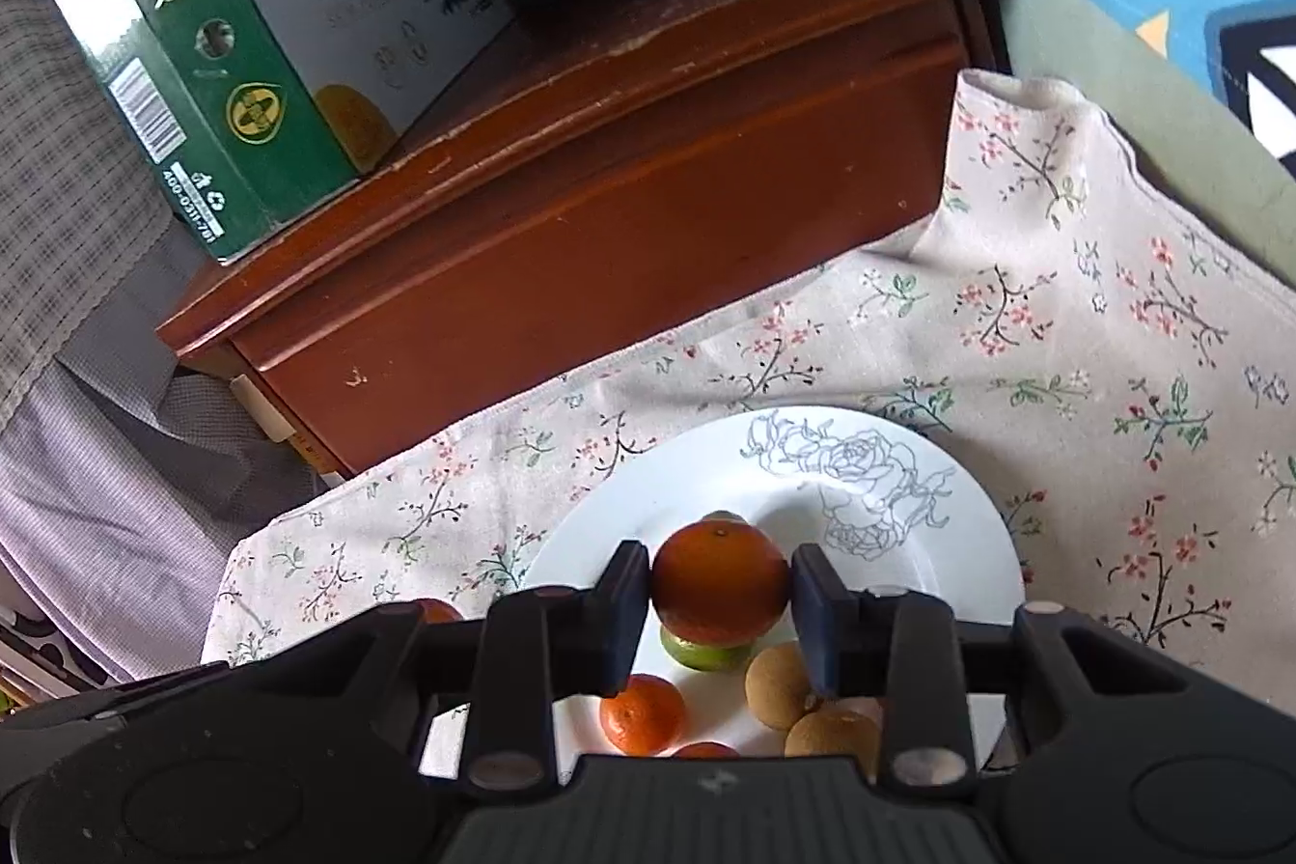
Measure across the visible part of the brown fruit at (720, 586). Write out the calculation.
Real size ≈ 2.6 cm
Endpoints: (720, 517), (720, 646)
Size in pixels = 646 − 517 = 129 px
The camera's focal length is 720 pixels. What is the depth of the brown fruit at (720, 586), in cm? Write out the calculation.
Depth = focal length × real size / size in pixels = 720 × 2.6 / 129 = 14.5 cm
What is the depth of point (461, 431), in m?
0.405
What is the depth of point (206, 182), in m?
0.280
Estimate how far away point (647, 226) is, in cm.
34.4
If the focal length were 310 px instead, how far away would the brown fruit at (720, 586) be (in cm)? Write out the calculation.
Depth = focal length × real size / size in pixels = 310 × 2.6 / 129 = 6.2 cm
